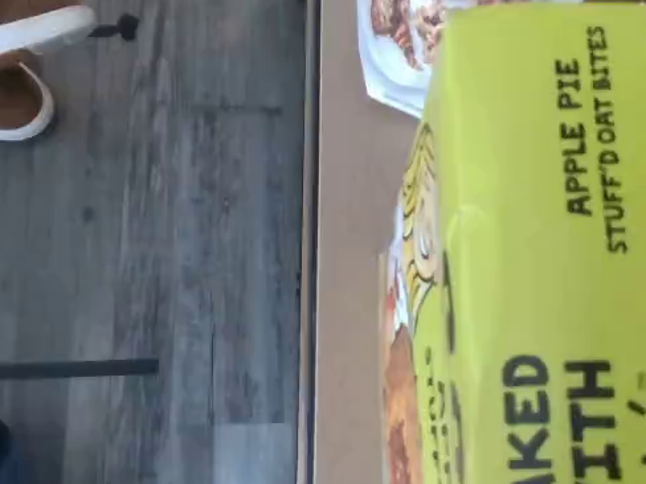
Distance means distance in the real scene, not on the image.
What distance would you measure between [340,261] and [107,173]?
2.724ft

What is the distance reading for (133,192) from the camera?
1051 millimetres

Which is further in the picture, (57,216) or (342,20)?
(57,216)

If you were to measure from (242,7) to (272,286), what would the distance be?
15.92 inches

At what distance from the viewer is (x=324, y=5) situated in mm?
316

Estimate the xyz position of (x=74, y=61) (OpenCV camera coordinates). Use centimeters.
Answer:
(-32.9, -23.9, 110.6)

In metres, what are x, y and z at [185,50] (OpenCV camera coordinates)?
(-0.185, -0.259, 1.118)

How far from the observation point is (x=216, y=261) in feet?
3.372

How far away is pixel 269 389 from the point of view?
0.979 m

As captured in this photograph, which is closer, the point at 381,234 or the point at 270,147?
the point at 381,234

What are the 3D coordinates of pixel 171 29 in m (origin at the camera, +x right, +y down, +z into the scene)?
(-0.206, -0.289, 1.128)

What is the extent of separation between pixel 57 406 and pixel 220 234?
28.4cm

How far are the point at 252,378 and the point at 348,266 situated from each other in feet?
2.379

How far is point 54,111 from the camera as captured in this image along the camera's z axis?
3.551 feet

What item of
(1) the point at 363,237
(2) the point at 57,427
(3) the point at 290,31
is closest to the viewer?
(1) the point at 363,237

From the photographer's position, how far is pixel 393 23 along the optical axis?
10.48 inches

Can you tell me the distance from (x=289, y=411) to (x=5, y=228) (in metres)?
0.422

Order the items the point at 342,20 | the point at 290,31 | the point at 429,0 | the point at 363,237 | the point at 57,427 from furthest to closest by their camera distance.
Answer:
the point at 290,31
the point at 57,427
the point at 342,20
the point at 363,237
the point at 429,0

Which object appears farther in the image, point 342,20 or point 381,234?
point 342,20

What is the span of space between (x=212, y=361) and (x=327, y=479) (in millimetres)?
744

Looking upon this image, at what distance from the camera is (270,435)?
0.962m

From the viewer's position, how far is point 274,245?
103.8 cm

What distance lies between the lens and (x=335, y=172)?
293mm
